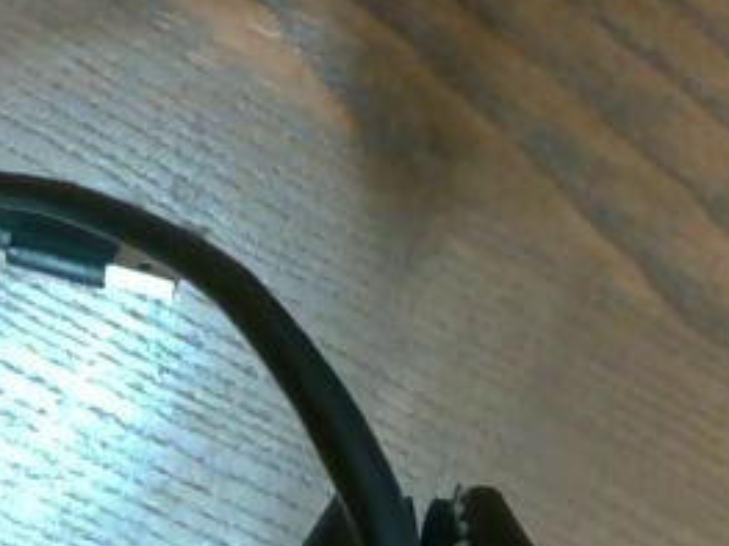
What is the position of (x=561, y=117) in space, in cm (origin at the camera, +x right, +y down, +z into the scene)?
(3.9, -3.1, 17.4)

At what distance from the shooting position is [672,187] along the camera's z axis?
179mm

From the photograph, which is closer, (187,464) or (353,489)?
(353,489)

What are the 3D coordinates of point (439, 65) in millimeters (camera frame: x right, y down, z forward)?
(14, -40, 171)

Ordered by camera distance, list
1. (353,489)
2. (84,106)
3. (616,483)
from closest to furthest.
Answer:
(353,489) < (84,106) < (616,483)

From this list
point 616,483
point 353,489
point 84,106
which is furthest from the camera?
point 616,483

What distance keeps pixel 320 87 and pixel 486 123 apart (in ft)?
0.108

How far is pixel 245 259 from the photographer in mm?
179

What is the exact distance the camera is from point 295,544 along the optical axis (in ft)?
0.643

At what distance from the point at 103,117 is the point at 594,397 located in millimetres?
114

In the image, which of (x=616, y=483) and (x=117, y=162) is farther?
(x=616, y=483)

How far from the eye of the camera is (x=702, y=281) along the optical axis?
18.4 cm

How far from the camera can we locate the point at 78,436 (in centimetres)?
18.8

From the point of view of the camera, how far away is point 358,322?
0.184m

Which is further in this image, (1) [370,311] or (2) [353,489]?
(1) [370,311]

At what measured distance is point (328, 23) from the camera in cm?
16.8

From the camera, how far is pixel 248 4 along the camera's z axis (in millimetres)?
166

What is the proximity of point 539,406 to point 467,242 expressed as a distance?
0.039 metres

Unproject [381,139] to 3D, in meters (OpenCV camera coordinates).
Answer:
(0.003, -0.026, 0.174)

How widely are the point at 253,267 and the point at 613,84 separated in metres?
0.080

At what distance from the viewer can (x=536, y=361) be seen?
0.615 feet

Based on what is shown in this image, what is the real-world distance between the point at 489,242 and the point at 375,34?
47 millimetres

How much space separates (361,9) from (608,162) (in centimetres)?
5.7
